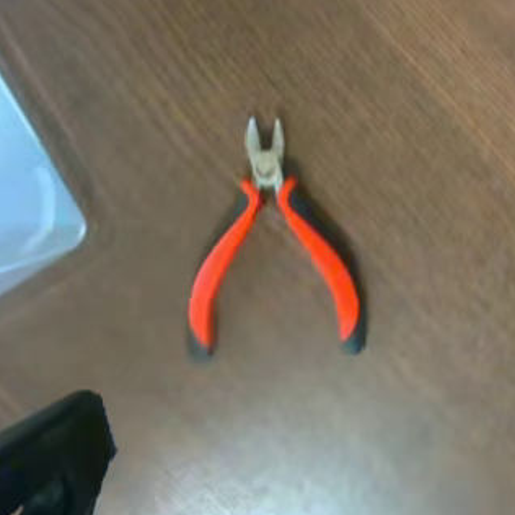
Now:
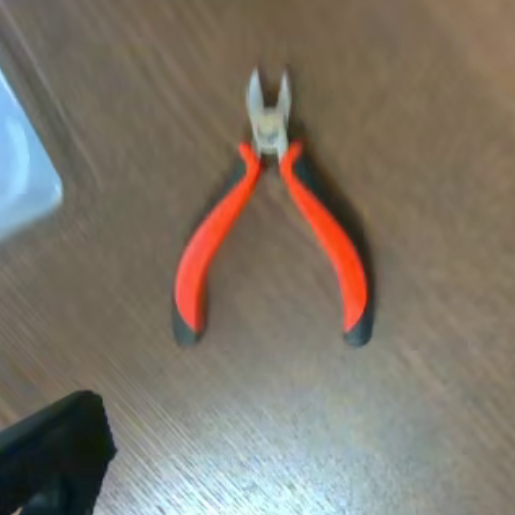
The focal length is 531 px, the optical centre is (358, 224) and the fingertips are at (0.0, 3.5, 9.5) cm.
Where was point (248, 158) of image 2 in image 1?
[249, 193]
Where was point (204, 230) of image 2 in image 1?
[212, 258]
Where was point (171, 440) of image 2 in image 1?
[189, 450]
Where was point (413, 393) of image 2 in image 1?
[405, 396]
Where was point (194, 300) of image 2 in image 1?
[205, 320]
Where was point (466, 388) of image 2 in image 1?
[453, 389]
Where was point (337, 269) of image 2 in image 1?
[331, 288]
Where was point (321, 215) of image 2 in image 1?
[315, 240]
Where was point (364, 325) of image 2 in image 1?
[358, 336]
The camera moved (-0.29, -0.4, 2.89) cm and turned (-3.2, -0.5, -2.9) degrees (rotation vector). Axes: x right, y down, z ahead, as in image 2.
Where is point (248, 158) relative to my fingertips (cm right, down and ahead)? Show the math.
In image 1: (249, 193)
Lens distortion: small
With the camera's turn undone = (249, 193) rotated by (3.2, 0.5, 2.9) degrees = (256, 158)
Disparity in x = 256 − 248 = 8 px, too small to triangulate
Depth ≈ 19.9 cm
Right of the camera = (x − centre x) × depth / focal length = (248 − 358) × 19.9 / 531 = -4.1 cm
Down from the camera = (y − centre y) × depth / focal length = (158 − 224) × 19.9 / 531 = -2.5 cm
Offset = (right, down, depth) − fingertips = (-4.1, -2.5, 19.9) − (0.0, 3.5, 9.5) = (-4.1, -6.0, 10.4) cm
Between the fingers? no
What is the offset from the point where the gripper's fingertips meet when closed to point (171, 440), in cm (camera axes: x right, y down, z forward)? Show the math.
In image 1: (189, 450)
Lens distortion: small
With the camera's turn undone = (189, 450) rotated by (3.2, 0.5, 2.9) degrees = (187, 407)
Disparity in y = 407 − 440 = -33 px
Pixels from centre = 407 − 224 = 183 px
Depth = (focal length × move down − pixels from centre × move ahead) / disparity = (531 × (-0.4) − 183 × 2.89) / (-33) = (-212.4 − 528.87) / (-33) = -741.27 / (-33) = 22.5 cm
Right of the camera ≈ -8.0 cm
Down from the camera ≈ 9.3 cm
Offset = (right, down, depth) − fingertips = (-8.0, 9.3, 22.5) − (0.0, 3.5, 9.5) = (-8.0, 5.8, 13.0) cm
Between the fingers? no
